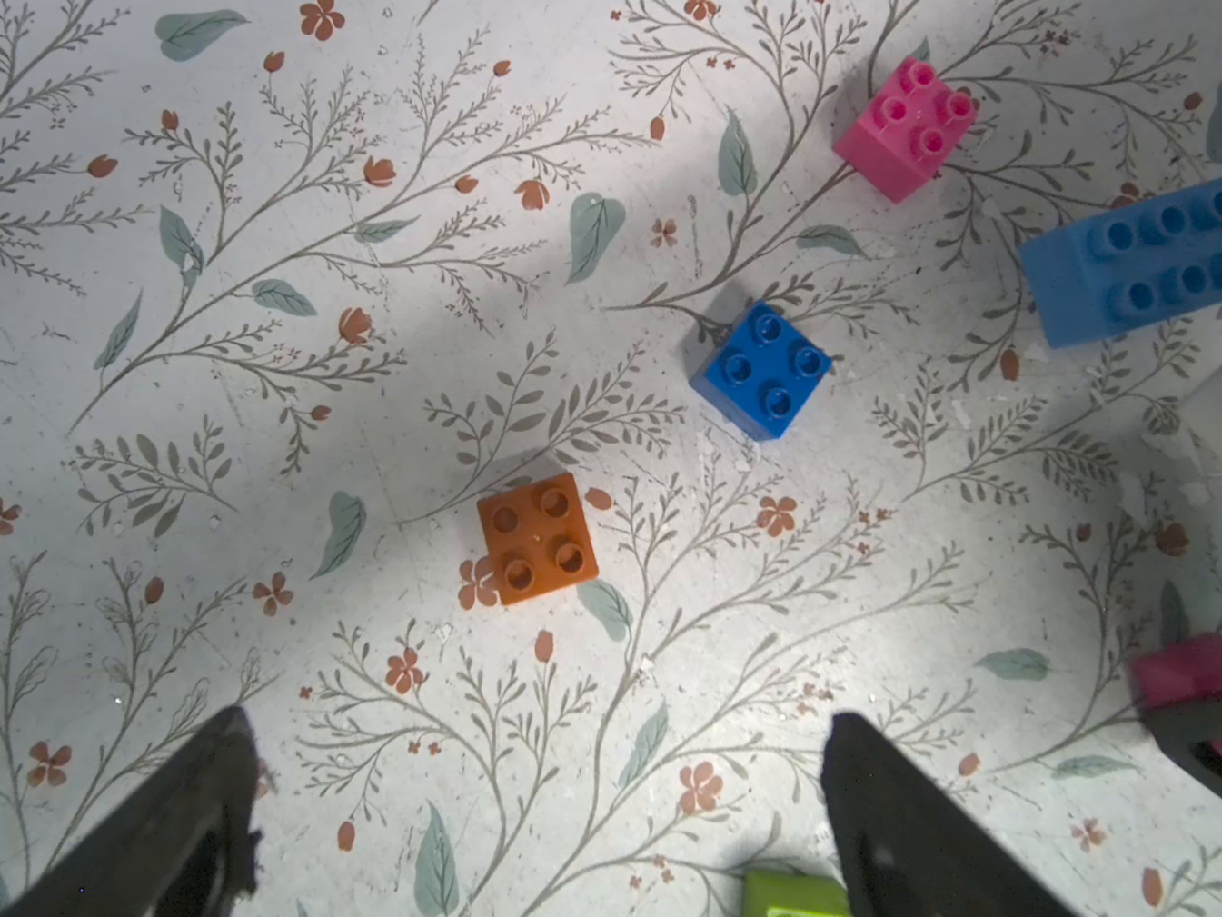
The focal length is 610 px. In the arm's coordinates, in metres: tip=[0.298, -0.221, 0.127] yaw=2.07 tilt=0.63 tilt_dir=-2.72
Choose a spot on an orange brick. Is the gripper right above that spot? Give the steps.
Orange brick: pixel (538, 537)
Spot straight below the gripper: (541, 615)
Gap right in the image ≈ -0.002 m
Gap up in the image ≈ 0.025 m
Image right, in the arm's axes = (cos(yaw), sin(yaw)) = (cos(2.07), sin(2.07)) = (-0.479, 0.878)
Image up, in the arm's axes = (-sin(yaw), cos(yaw)) = (-0.878, -0.479)
Move = gap right · image right + gap up · image up = -0.002 · (-0.479, 0.878) + 0.025 · (-0.878, -0.479) = (-0.021, -0.014) m
Goal = tip + move = (0.298, -0.221) + (-0.021, -0.014) = (0.277, -0.235) m
Length of the move = √((-0.021)² + (-0.014)²) = 0.025 m
Lined up (within 0.02 m)? 0.025 ≥ 0.02, so no
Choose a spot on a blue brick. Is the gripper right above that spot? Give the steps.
Blue brick: pixel (761, 368)
Spot straight below the gripper: (541, 615)
Gap right in the image ≈ 0.071 m
Gap up in the image ≈ 0.075 m
Image right, in the arm's axes = (cos(yaw), sin(yaw)) = (cos(2.07), sin(2.07)) = (-0.479, 0.878)
Image up, in the arm's axes = (-sin(yaw), cos(yaw)) = (-0.878, -0.479)
Move = gap right · image right + gap up · image up = 0.071 · (-0.479, 0.878) + 0.075 · (-0.878, -0.479) = (-0.100, 0.026) m
Goal = tip + move = (0.298, -0.221) + (-0.100, 0.026) = (0.198, -0.195) m
Length of the move = √((-0.100)² + 0.026²) = 0.103 m
Lined up (within 0.02 m)? 0.103 ≥ 0.02, so no
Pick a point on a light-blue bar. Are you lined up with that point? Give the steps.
Light-blue bar: pixel (1169, 258)
Spot straight below the gripper: (541, 615)
Gap right in the image ≈ 0.172 m
Gap up in the image ≈ 0.095 m
Image right, in the arm's axes = (cos(yaw), sin(yaw)) = (cos(2.07), sin(2.07)) = (-0.479, 0.878)
Image up, in the arm's axes = (-sin(yaw), cos(yaw)) = (-0.878, -0.479)
Move = gap right · image right + gap up · image up = 0.172 · (-0.479, 0.878) + 0.095 · (-0.878, -0.479) = (-0.166, 0.106) m
Goal = tip + move = (0.298, -0.221) + (-0.166, 0.106) = (0.132, -0.115) m
Length of the move = √((-0.166)² + 0.106²) = 0.197 m
Lined up (within 0.02 m)? 0.197 ≥ 0.02, so no
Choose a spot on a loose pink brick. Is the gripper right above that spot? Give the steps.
Loose pink brick: pixel (907, 125)
Spot straight below the gripper: (541, 615)
Gap right in the image ≈ 0.125 m
Gap up in the image ≈ 0.155 m
Image right, in the arm's axes = (cos(yaw), sin(yaw)) = (cos(2.07), sin(2.07)) = (-0.479, 0.878)
Image up, in the arm's axes = (-sin(yaw), cos(yaw)) = (-0.878, -0.479)
Move = gap right · image right + gap up · image up = 0.125 · (-0.479, 0.878) + 0.155 · (-0.878, -0.479) = (-0.196, 0.036) m
Goal = tip + move = (0.298, -0.221) + (-0.196, 0.036) = (0.102, -0.185) m
Length of the move = √((-0.196)² + 0.036²) = 0.199 m
Lined up (within 0.02 m)? 0.199 ≥ 0.02, so no
